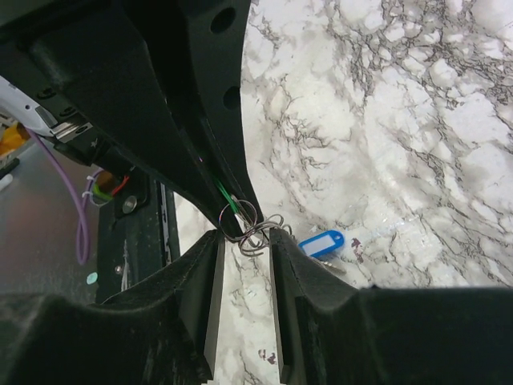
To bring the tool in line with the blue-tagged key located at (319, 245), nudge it right.
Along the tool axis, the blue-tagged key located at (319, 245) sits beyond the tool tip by 3 inches.
